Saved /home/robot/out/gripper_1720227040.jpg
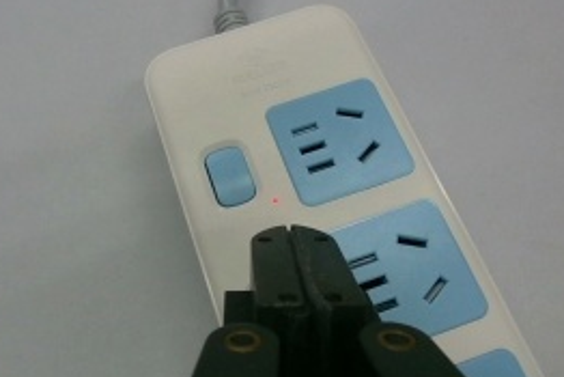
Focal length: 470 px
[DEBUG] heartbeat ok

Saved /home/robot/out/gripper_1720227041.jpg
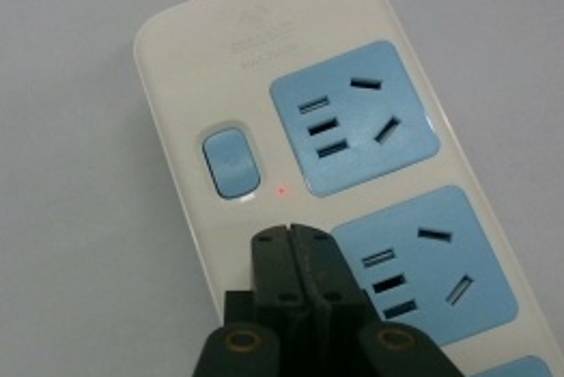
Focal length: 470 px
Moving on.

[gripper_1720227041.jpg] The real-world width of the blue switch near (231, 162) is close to 1 centimeter.
